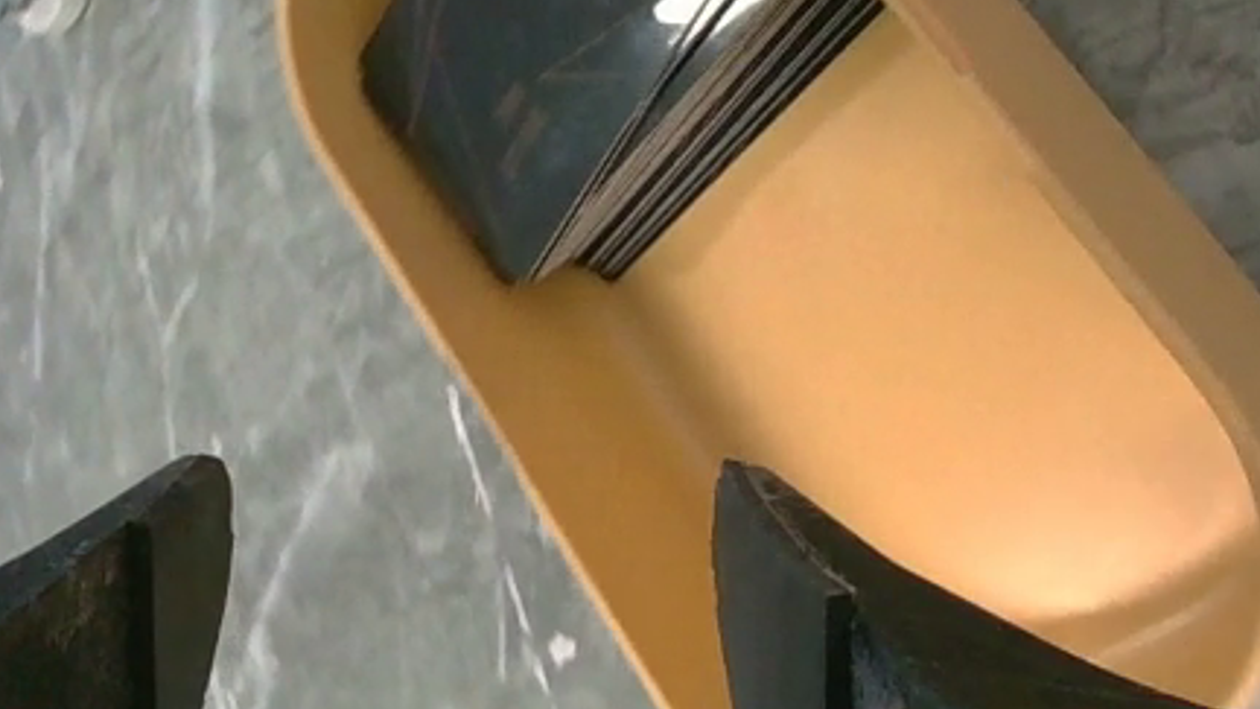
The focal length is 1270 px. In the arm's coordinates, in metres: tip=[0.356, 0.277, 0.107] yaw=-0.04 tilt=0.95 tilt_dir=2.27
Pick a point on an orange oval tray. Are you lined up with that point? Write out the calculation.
Orange oval tray: at (981, 351)
Going straight down, the gripper lands at: (856, 368)
Error right in the picture ≈ 0.022 m
Error up in the picture ≈ 0.006 m
Picture right, in the arm's axes = (cos(yaw), sin(yaw)) = (cos(-0.04), sin(-0.04)) = (0.999, -0.040)
Picture up, in the arm's axes = (-sin(yaw), cos(yaw)) = (0.040, 0.999)
Move = error right × picture right + error up × picture up = 0.022 × (0.999, -0.040) + 0.006 × (0.040, 0.999) = (0.022, 0.005) m
New position = tip + move = (0.356, 0.277) + (0.022, 0.005) = (0.378, 0.282) m
Length of the move = √(0.022² + 0.005²) = 0.023 m
Lined up (within 0.02 m)? 0.023 ≥ 0.02, so no
